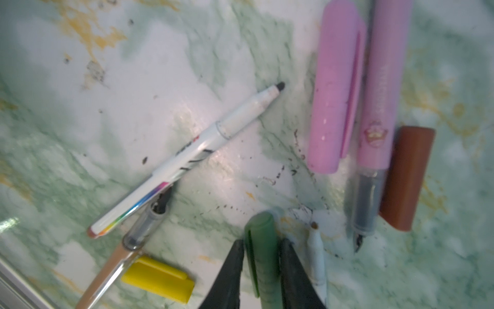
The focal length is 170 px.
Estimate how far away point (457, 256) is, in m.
0.087
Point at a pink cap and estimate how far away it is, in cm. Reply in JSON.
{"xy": [342, 39], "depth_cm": 6.0}
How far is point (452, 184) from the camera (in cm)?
7.8
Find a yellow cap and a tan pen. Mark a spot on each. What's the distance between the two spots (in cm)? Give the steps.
Yellow cap: pixel (155, 277), depth ≈ 10.4 cm
Tan pen: pixel (125, 253), depth ≈ 9.6 cm
Gap in the image plane ≈ 2.1 cm
Depth gap = 10.4 − 9.6 = 0.8 cm
Straight-line distance = √(gap in the image plane² + depth gap²) = √(2.1² + 0.8²) = 2.2 cm
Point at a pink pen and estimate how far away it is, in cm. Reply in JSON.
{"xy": [391, 11], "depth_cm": 5.8}
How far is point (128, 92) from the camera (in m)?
0.084
